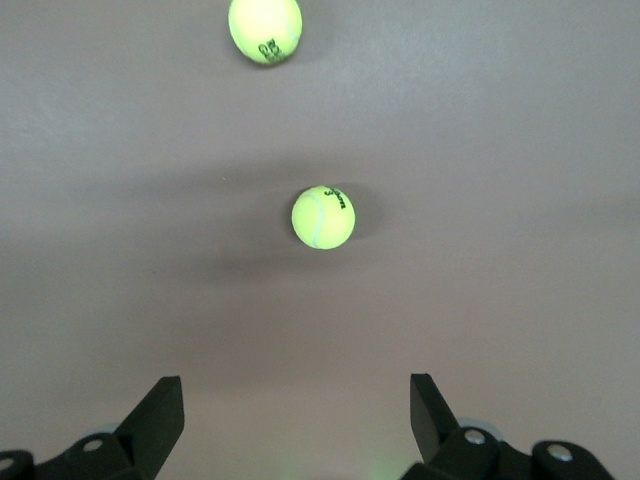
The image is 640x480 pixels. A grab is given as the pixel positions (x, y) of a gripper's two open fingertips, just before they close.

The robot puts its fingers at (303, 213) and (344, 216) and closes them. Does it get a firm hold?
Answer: No

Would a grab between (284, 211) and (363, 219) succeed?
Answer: Yes

